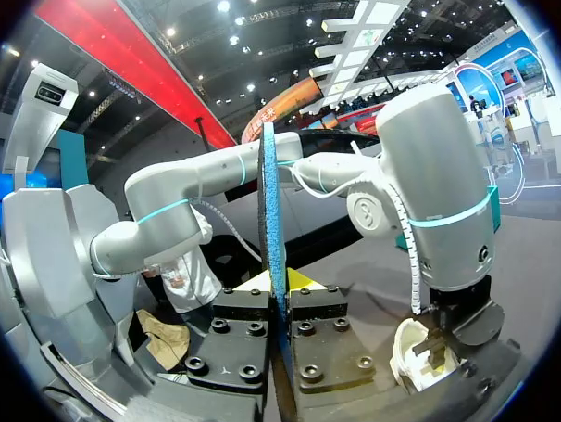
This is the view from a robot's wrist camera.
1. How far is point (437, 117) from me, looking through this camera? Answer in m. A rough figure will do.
Point (437, 117) lies at roughly 0.1 metres from the camera.
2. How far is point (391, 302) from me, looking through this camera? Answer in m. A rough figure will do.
Point (391, 302) lies at roughly 0.4 metres from the camera.
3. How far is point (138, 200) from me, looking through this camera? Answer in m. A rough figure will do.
Point (138, 200) lies at roughly 0.3 metres from the camera.
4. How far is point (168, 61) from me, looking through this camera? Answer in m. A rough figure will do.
Point (168, 61) lies at roughly 3.3 metres from the camera.
